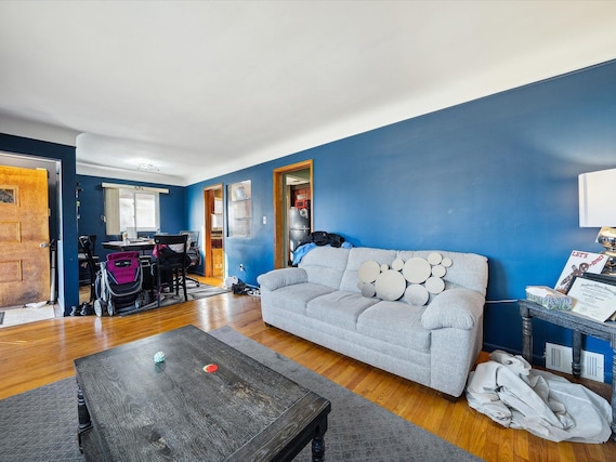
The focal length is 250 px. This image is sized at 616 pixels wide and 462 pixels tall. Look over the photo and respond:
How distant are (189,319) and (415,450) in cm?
279

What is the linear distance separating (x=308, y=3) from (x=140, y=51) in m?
1.30

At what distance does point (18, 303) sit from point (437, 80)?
602cm

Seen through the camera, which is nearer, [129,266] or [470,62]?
[470,62]

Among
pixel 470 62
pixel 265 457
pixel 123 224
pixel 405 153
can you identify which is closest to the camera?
pixel 265 457

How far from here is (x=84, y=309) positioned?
3.38m

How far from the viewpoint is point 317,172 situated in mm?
3610

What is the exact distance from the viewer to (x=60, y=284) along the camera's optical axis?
3508 millimetres

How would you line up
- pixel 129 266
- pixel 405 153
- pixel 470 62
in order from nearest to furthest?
1. pixel 470 62
2. pixel 405 153
3. pixel 129 266

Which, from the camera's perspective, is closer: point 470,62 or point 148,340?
point 148,340

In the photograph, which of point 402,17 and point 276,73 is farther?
point 276,73

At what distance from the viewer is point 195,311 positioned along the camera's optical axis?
348 cm

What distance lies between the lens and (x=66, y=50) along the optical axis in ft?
5.99

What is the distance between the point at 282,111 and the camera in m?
2.88

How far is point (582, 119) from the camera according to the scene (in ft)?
5.94

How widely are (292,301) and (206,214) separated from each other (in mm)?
4304

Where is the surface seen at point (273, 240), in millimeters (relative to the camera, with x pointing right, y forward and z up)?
(-593, 4244, -168)

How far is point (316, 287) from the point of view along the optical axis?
2838 millimetres

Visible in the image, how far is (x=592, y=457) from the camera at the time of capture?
120 centimetres

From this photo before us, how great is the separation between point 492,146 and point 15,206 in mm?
5998

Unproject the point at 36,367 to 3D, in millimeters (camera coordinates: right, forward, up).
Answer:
(-2299, 2121, -1155)

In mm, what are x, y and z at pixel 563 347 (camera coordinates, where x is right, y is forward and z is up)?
(1983, 1877, -907)

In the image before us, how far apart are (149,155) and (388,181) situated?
4213mm
